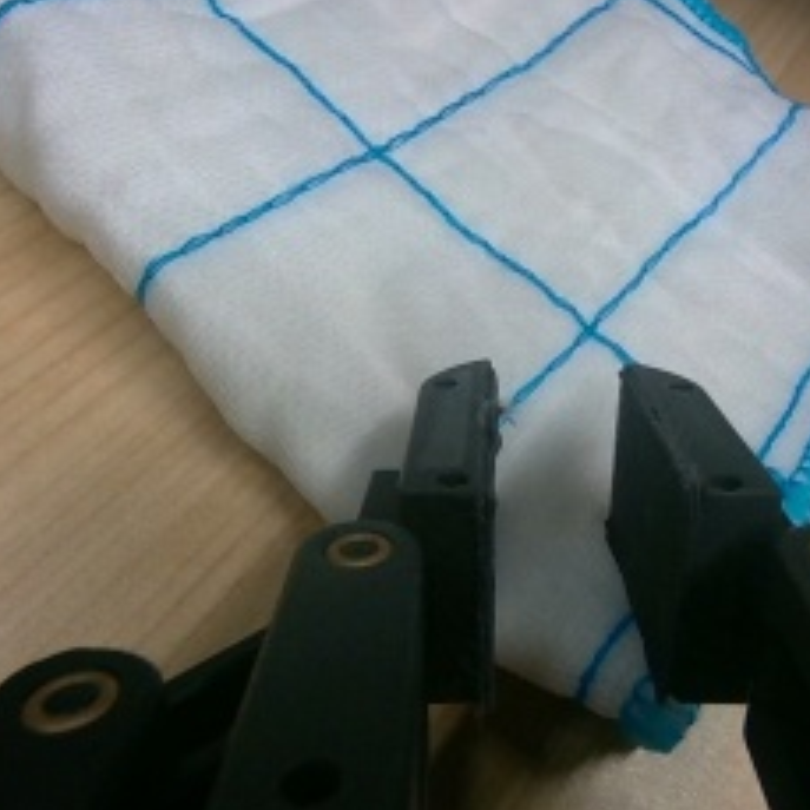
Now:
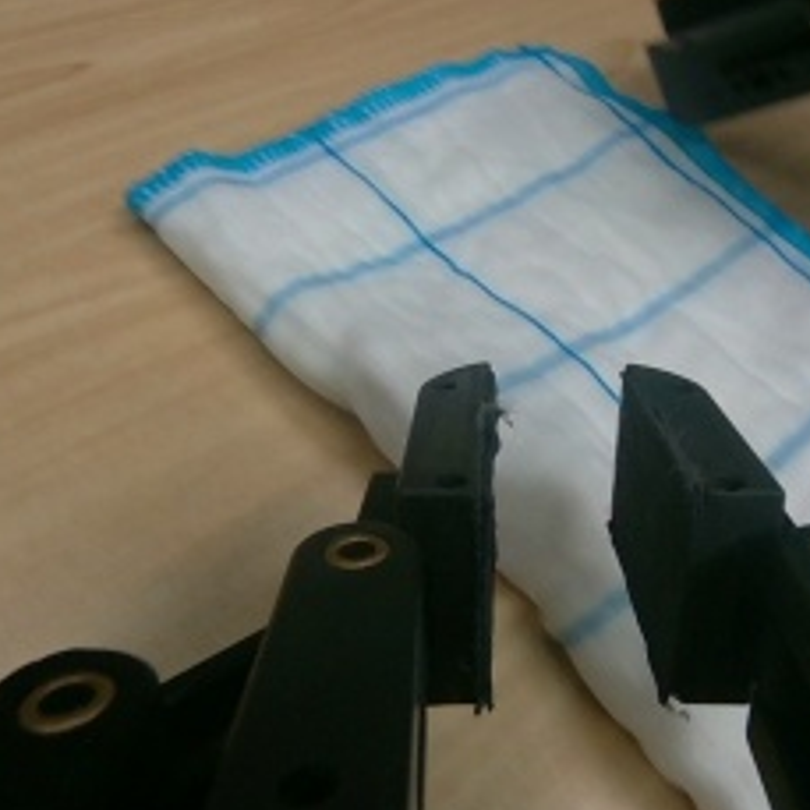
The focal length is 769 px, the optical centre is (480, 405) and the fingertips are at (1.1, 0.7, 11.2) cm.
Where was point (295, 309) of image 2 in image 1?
out of view
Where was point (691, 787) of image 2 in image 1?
[90, 238]
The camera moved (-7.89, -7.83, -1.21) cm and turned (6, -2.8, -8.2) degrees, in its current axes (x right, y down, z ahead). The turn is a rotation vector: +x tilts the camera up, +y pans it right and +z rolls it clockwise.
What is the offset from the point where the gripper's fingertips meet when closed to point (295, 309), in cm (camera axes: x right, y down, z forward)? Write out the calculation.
In image 1: out of view, so can't triangulate
Estimated depth ≈ 16.4 cm
Right of the camera = (x − centre x) × depth ÷ focal length = (295 − 480) × 16.4 ÷ 769 = -3.9 cm
Down from the camera = (y − centre y) × depth ÷ focal length = (309 − 405) × 16.4 ÷ 769 = -2.0 cm
Offset = (right, down, depth) − fingertips = (-3.9, -2.0, 16.4) − (1.1, 0.7, 11.2) = (-5.0, -2.7, 5.2) cm
Between the fingers? no
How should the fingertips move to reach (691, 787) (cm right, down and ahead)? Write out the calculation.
In image 1: (90, 238)
Lens distortion: small
With the camera's turn undone = (90, 238) rotated by (-6, 2.8, 8.2) degrees = (164, 275)
Disparity in x = 164 − 691 = -527 px
Pixels from centre = 164 − 480 = -316 px
Depth = (focal length × move right − pixels from centre × move ahead) ÷ disparity = (769 × (-7.89) − (-316) × (-1.21)) ÷ (-527) = (-6067.41 − 382.36) ÷ (-527) = -6449.77 ÷ (-527) = 12.2 cm
Right of the camera = (x − centre x) × depth ÷ focal length = (691 − 480) × 12.2 ÷ 769 = 3.3 cm
Down from the camera = (y − centre y) × depth ÷ focal length = (787 − 405) × 12.2 ÷ 769 = 6.1 cm
Offset = (right, down, depth) − fingertips = (3.3, 6.1, 12.2) − (1.1, 0.7, 11.2) = (2.2, 5.4, 1.0) cm
Between the fingers? no
